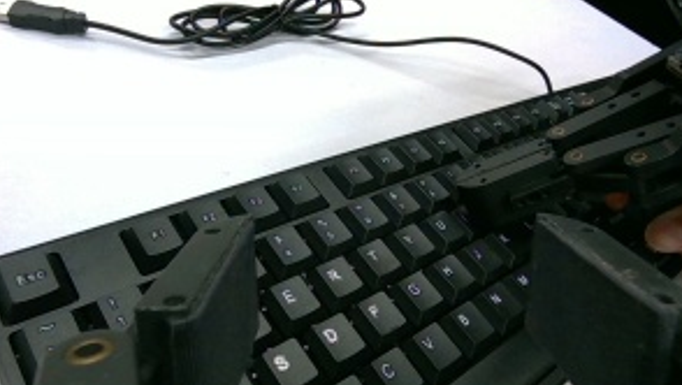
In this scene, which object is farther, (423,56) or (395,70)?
(423,56)

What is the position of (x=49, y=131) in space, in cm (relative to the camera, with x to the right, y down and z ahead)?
(-12.4, -2.6, 21.9)

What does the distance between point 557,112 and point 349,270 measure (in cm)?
19.9

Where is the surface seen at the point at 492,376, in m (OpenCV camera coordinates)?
(0.052, 0.063, 0.166)

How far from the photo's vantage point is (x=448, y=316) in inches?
6.99

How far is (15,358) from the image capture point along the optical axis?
0.437ft

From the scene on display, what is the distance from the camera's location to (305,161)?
9.78 inches

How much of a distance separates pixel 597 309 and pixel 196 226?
0.132 m

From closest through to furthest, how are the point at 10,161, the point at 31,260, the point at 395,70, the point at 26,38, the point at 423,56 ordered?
the point at 31,260 → the point at 10,161 → the point at 26,38 → the point at 395,70 → the point at 423,56

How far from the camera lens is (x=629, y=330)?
2.86 inches

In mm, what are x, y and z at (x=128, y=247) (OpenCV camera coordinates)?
(-70, 18, 168)

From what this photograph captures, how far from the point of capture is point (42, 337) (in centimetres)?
13.6

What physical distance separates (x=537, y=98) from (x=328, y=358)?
9.24 inches

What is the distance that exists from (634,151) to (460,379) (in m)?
0.105

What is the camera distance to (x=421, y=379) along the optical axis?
157 mm

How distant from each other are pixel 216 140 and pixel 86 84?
69 mm

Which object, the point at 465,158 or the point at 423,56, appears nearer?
the point at 465,158

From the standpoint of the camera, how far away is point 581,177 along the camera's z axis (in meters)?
0.195

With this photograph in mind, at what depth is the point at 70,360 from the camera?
0.064 meters

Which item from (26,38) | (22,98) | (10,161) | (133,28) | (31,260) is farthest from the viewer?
(133,28)

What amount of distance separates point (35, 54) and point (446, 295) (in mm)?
226

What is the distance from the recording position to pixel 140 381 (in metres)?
0.061

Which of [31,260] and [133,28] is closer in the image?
[31,260]
